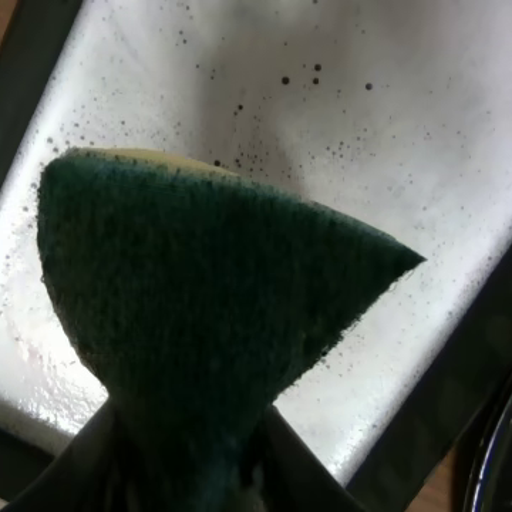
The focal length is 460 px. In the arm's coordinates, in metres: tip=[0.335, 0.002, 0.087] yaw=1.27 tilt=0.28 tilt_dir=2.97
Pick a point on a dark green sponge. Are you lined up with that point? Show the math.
Dark green sponge: pixel (199, 300)
Spot straight below the gripper: (185, 420)
Offset right in the picture ≈ 0.003 m
Offset up in the picture ≈ 0.031 m
Picture right, in the arm's axes = (cos(yaw), sin(yaw)) = (cos(1.27), sin(1.27)) = (0.296, 0.955)
Picture up, in the arm's axes = (-sin(yaw), cos(yaw)) = (-0.955, 0.296)
Move = offset right · picture right + offset up · picture up = 0.003 · (0.296, 0.955) + 0.031 · (-0.955, 0.296) = (-0.029, 0.012) m
Goal = tip + move = (0.335, 0.002) + (-0.029, 0.012) = (0.306, 0.014) m
Distance to move = √((-0.029)² + 0.012²) = 0.031 m
Lined up (within 0.02 m)? 0.031 ≥ 0.02, so no
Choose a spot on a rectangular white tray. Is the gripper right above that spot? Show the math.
Rectangular white tray: pixel (413, 142)
Spot straight below the gripper: (185, 420)
Offset right in the picture ≈ 0.077 m
Offset up in the picture ≈ 0.062 m
Picture right, in the arm's axes = (cos(yaw), sin(yaw)) = (cos(1.27), sin(1.27)) = (0.296, 0.955)
Picture up, in the arm's axes = (-sin(yaw), cos(yaw)) = (-0.955, 0.296)
Move = offset right · picture right + offset up · picture up = 0.077 · (0.296, 0.955) + 0.062 · (-0.955, 0.296) = (-0.036, 0.092) m
Goal = tip + move = (0.335, 0.002) + (-0.036, 0.092) = (0.299, 0.094) m
Distance to move = √((-0.036)² + 0.092²) = 0.099 m
Lined up (within 0.02 m)? 0.099 ≥ 0.02, so no
